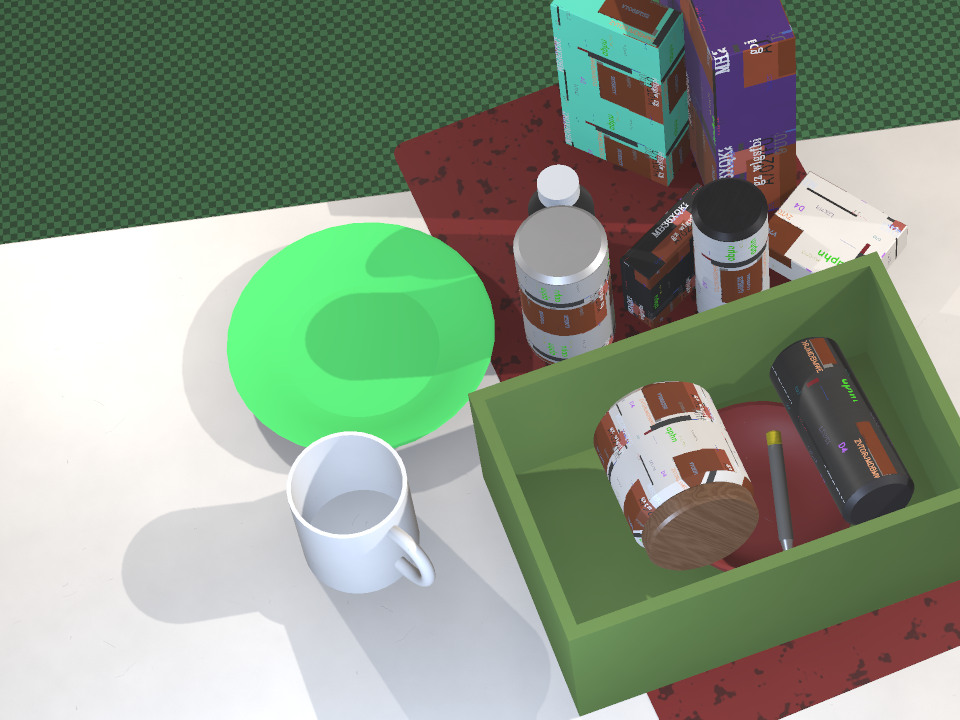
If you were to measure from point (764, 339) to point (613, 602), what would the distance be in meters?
0.212

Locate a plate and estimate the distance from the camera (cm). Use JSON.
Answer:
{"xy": [361, 335], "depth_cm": 236.3}

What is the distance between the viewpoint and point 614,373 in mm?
2222

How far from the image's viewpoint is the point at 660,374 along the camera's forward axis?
7.365 feet

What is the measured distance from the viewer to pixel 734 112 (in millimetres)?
2268

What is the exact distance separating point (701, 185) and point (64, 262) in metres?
0.485

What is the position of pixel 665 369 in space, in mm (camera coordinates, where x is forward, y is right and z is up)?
(2241, 129, -7)

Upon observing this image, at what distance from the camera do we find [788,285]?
2217 mm

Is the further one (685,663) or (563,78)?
(563,78)

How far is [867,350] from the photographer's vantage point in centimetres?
231.6

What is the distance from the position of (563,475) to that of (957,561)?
0.287m

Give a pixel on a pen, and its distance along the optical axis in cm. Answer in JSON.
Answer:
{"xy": [780, 489], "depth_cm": 221.4}

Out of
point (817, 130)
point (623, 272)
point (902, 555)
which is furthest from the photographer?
point (817, 130)

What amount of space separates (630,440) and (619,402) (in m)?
0.031

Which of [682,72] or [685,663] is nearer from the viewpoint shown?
[685,663]

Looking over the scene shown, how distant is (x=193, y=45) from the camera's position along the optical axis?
3680 millimetres

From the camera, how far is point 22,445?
7.695 feet

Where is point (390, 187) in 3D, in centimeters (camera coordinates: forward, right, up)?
(355.8, -9.9, 19.0)

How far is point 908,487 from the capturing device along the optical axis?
2.171 metres
